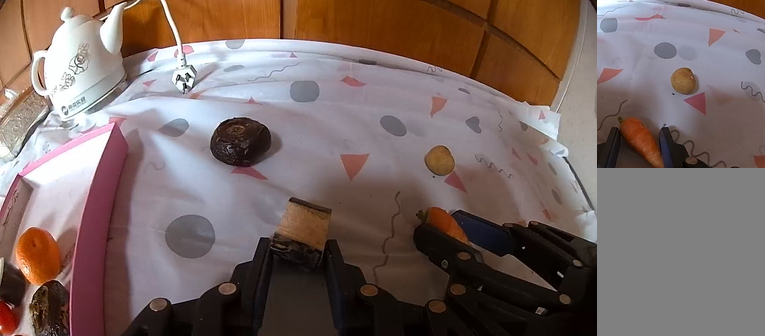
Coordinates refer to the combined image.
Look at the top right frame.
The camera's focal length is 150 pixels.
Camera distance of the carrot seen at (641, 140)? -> 10.2 centimetres
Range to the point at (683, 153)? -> 8.8 centimetres
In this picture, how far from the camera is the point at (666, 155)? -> 8.9 centimetres
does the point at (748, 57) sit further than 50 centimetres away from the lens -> no
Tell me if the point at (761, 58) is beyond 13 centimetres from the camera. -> yes
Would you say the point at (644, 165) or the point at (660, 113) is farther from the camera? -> the point at (660, 113)
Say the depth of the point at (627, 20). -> 20.8 centimetres
